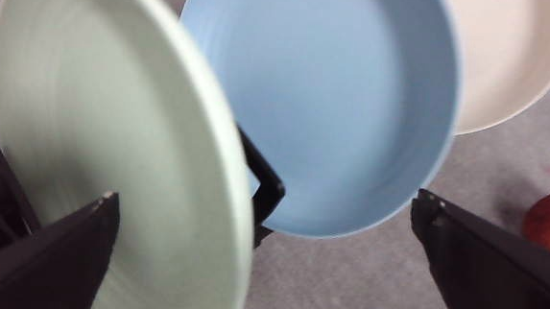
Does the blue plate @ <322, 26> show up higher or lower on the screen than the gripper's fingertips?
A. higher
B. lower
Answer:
A. higher
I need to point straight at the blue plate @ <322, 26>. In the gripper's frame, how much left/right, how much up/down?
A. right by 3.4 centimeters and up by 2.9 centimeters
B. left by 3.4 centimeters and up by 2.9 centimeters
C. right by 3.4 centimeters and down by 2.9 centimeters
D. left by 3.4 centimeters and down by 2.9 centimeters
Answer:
A. right by 3.4 centimeters and up by 2.9 centimeters
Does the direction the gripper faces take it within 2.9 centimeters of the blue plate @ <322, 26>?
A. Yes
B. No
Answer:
B. No
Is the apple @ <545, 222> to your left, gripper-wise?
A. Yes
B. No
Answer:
B. No
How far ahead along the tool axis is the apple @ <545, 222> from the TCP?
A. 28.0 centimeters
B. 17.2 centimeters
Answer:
B. 17.2 centimeters
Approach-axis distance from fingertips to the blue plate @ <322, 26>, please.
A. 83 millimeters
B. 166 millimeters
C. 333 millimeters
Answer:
B. 166 millimeters
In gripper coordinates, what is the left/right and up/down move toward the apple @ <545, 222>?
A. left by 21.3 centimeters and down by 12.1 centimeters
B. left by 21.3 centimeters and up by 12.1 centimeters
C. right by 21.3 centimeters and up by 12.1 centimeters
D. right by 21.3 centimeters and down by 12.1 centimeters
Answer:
D. right by 21.3 centimeters and down by 12.1 centimeters
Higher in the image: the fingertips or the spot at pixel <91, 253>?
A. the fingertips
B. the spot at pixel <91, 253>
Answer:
A. the fingertips
